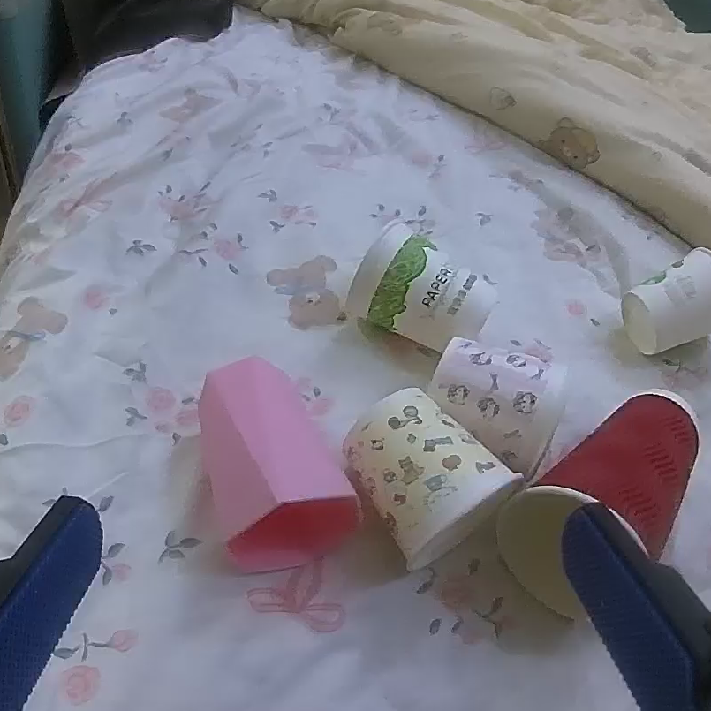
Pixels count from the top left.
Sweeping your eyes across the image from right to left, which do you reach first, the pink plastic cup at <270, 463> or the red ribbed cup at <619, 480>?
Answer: the red ribbed cup
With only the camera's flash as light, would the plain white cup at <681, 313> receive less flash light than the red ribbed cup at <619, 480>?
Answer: yes
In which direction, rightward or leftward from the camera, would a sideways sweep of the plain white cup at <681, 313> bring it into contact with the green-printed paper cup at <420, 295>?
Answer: leftward
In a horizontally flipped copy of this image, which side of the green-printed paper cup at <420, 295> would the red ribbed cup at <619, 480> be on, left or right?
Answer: left
